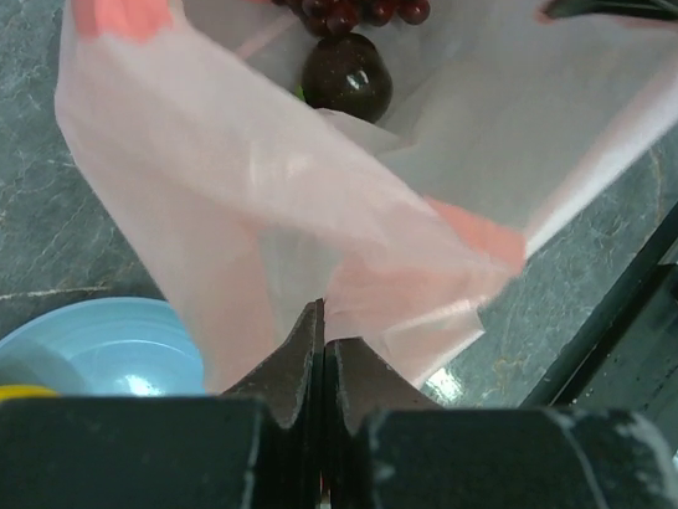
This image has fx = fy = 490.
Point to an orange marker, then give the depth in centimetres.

can't see any orange marker

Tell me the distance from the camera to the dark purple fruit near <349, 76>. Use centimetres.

32.2cm

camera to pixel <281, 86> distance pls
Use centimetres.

35.8cm

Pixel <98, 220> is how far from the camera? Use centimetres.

31.8cm

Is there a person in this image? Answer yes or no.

no

